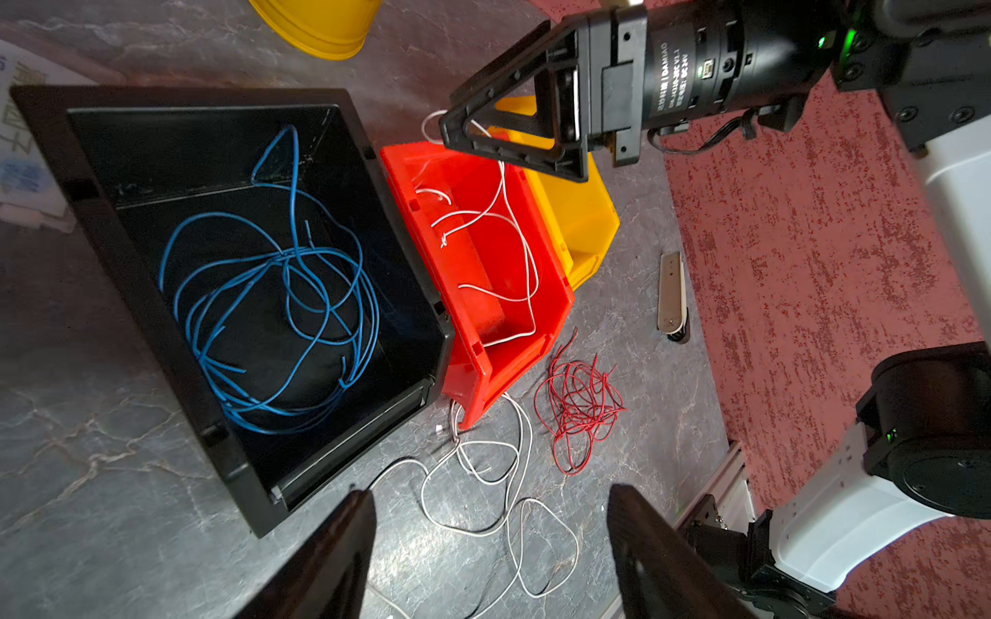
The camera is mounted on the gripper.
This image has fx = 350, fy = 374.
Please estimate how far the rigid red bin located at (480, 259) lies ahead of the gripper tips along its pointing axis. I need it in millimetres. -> About 255 mm.
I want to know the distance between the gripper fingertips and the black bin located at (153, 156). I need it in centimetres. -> Estimated at 19.9 cm.
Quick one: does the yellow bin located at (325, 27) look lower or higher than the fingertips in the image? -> In the image, the yellow bin located at (325, 27) appears higher than the fingertips.
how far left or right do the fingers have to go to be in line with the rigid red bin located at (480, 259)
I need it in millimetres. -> From here, 11 mm to the left.
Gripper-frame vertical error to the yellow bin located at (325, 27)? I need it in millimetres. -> You'd move 142 mm up.
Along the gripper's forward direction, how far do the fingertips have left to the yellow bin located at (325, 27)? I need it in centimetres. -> Looks like 24.0 cm.
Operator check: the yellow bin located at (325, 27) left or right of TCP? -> Left.
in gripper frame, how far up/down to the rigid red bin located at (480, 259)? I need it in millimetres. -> You'd move 24 mm down.
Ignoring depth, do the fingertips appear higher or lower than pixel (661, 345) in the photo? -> In the photo, the fingertips appear lower than pixel (661, 345).
